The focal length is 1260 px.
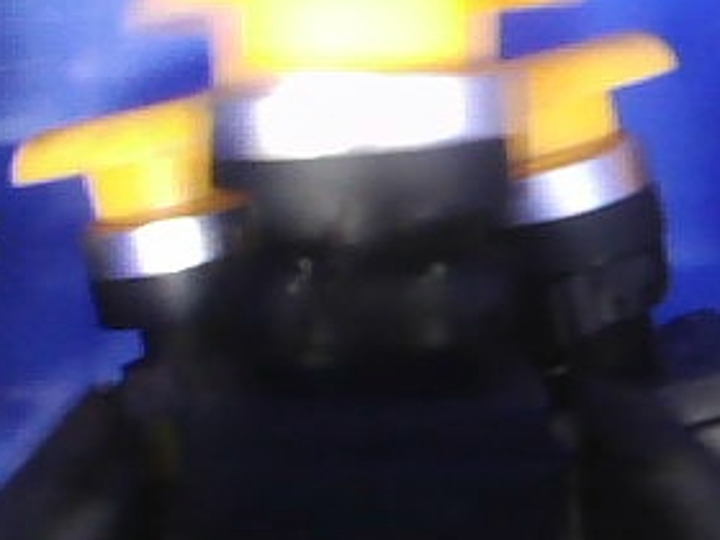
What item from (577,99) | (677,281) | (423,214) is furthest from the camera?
(677,281)

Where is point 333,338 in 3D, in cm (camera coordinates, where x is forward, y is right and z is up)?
(10.5, -0.2, -0.6)

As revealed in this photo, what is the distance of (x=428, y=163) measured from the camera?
4.00 inches

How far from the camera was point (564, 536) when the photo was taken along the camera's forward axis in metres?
0.11

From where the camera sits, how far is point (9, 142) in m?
0.16

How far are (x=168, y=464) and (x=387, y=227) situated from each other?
2.7cm

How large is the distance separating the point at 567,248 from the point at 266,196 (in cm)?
4.2

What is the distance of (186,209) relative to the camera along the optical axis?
0.439 feet

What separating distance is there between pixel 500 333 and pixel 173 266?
39 mm

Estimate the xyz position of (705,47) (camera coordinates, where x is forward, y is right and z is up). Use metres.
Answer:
(0.159, 0.044, 0.028)

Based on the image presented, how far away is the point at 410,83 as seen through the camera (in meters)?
0.10

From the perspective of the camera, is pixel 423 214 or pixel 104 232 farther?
pixel 104 232

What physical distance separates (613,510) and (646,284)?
4.0 cm

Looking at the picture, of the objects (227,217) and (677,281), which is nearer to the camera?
(227,217)

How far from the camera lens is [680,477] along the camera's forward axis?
0.317 feet

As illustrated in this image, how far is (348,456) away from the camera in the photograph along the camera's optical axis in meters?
0.10

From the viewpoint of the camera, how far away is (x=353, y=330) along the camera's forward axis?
0.10 meters

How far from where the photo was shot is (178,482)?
105 mm

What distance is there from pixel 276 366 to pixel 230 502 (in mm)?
12

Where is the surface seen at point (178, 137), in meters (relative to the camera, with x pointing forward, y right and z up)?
(0.131, -0.019, 0.014)

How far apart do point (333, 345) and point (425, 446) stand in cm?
1.1

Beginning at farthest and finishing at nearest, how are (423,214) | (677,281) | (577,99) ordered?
1. (677,281)
2. (577,99)
3. (423,214)

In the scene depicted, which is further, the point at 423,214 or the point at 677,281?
the point at 677,281
